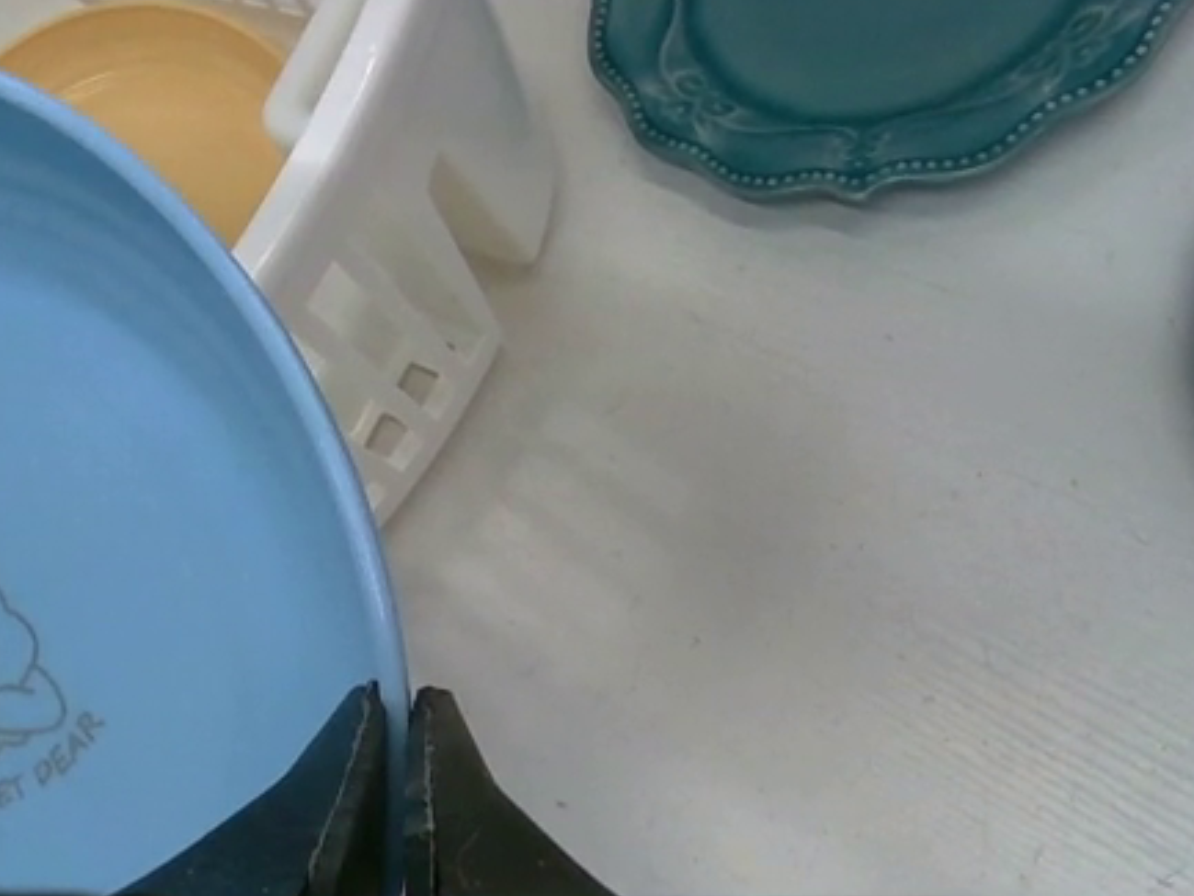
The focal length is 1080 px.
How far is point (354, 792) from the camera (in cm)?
10.3
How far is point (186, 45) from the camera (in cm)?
44.7
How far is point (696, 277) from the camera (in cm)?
38.0
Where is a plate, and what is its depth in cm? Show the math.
Position in the image: (842, 56)
Edges: (591, 57), (1151, 57)
Apparent size = 1151 − 591 = 560 px
True size ≈ 17.6 cm
Depth = focal length × true size / apparent size = 1080 × 17.6 / 560 = 33.9 cm
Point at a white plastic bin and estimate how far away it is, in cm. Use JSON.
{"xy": [420, 153], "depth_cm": 30.1}
